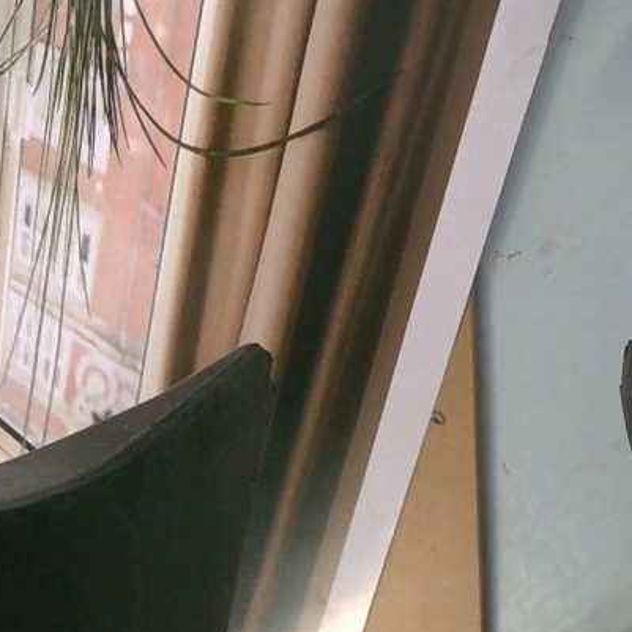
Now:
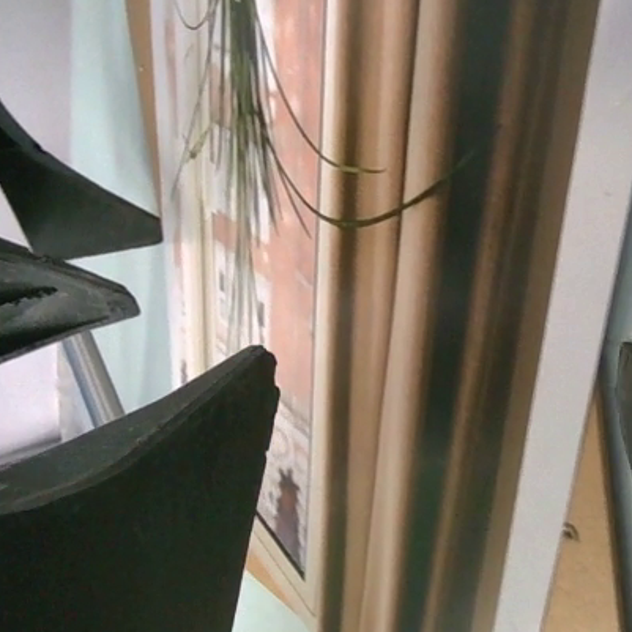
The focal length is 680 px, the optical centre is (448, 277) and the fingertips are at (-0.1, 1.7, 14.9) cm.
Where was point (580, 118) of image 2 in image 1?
[480, 71]
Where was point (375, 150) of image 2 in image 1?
[260, 84]
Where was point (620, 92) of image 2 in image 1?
[516, 53]
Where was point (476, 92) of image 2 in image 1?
[379, 40]
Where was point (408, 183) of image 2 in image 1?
[296, 116]
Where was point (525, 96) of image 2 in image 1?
[429, 48]
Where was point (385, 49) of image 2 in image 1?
out of view
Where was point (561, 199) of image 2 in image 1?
[456, 136]
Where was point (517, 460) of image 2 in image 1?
[390, 364]
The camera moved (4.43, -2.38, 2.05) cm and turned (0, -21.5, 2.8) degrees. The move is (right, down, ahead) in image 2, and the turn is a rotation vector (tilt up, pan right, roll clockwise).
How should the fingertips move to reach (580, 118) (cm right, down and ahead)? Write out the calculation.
Match in image 1: (480, 71)
Lens distortion: small
Without the rotation = (480, 71) rotated by (0, 21.5, -2.8) degrees = (742, 44)
Parallax in x = 742 − 580 = 162 px
Pixels from centre = 742 − 448 = 294 px
Depth = (focal length × move right − pixels from centre × move ahead) / parallax = (680 × 4.43 − 294 × 2.05) / 162 = (3012.4 − 602.7) / 162 = 2409.7 / 162 = 14.9 cm
Right of the camera = (x − centre x) × depth / focal length = (580 − 448) × 14.9 / 680 = 2.9 cm
Down from the camera = (y − centre y) × depth / focal length = (118 − 277) × 14.9 / 680 = -3.5 cm
From the fingertips = (right, down, depth) − fingertips = (2.9, -3.5, 14.9) − (-0.1, 1.7, 14.9) = (3.0, -5.2, 0.0) cm
Is that point where the fingertips would close? no
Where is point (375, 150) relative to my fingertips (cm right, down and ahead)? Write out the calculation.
Match in image 1: (260, 84)
Lens distortion: small
Without the rotation = (260, 84) rotated by (0, 21.5, -2.8) degrees = (511, 93)
Parallax in x = 511 − 375 = 136 px
Pixels from centre = 511 − 448 = 63 px
Depth = (focal length × move right − pixels from centre × move ahead) / parallax = (680 × 4.43 − 63 × 2.05) / 136 = (3012.4 − 129.15) / 136 = 2883.25 / 136 = 21.2 cm
Right of the camera = (x − centre x) × depth / focal length = (375 − 448) × 21.2 / 680 = -2.3 cm
Down from the camera = (y − centre y) × depth / focal length = (150 − 277) × 21.2 / 680 = -4.0 cm
From the fingertips = (right, down, depth) − fingertips = (-2.3, -4.0, 21.2) − (-0.1, 1.7, 14.9) = (-2.2, -5.7, 6.3) cm
Is that point where the fingertips would close? no
